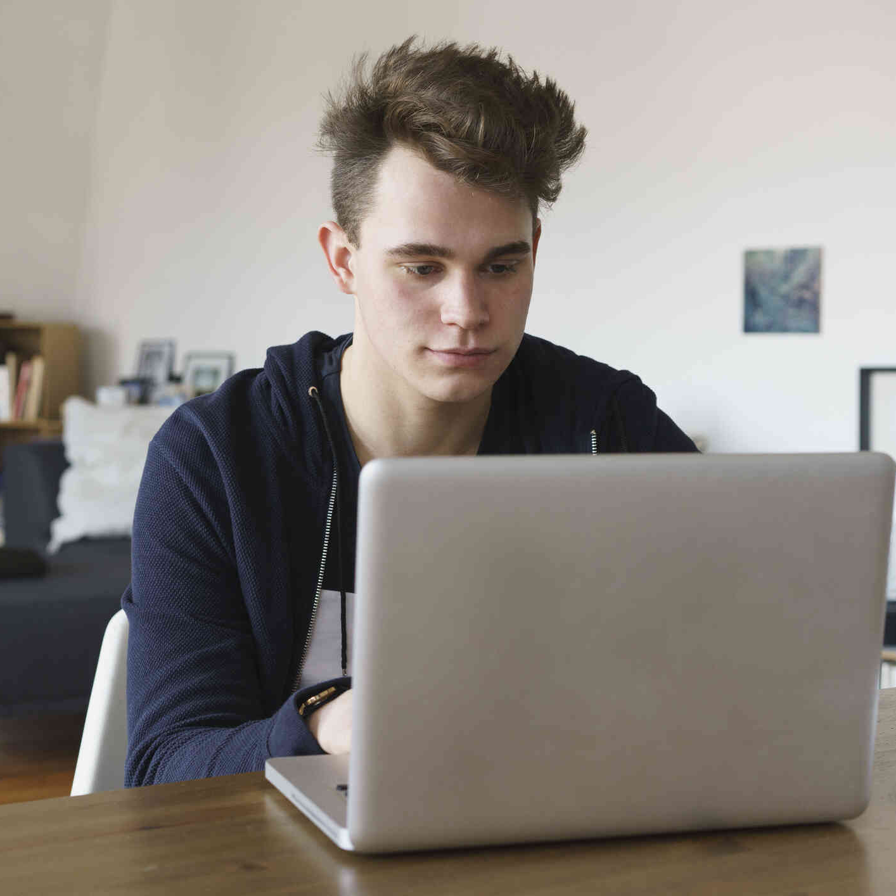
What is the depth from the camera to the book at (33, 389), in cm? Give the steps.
Opposite edges: (39, 356), (30, 422)
Real size across the line of sight ≈ 28.4 cm
Apparent size = √((39 - 30)² + (422 - 356)²) = 67 px
Focal length ≈ 1430 px
Distance from the camera = focal length · real size / apparent size = 1430 · 28.4 / 67 = 606.1 cm
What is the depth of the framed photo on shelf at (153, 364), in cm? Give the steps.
Opposite edges: (157, 337), (158, 385)
Real size across the line of sight ≈ 19.5 cm
Apparent size = √((158 - 157)² + (385 - 337)²) = 48 px
Distance from the camera = focal length · real size / apparent size = 1430 · 19.5 / 48 = 580.9 cm
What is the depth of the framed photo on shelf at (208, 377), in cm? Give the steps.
Opposite edges: (182, 369), (234, 369)
Real size across the line of sight ≈ 20.5 cm
Apparent size = 234 - 182 = 52 px
Distance from the camera = focal length · real size / apparent size = 1430 · 20.5 / 52 = 563.8 cm
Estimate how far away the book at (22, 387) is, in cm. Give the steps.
Opposite edges: (27, 361), (16, 420)
Real size across the line of sight ≈ 25.8 cm
Apparent size = √((27 - 16)² + (420 - 361)²) = 60 px
Distance from the camera = focal length · real size / apparent size = 1430 · 25.8 / 60 = 614.9 cm
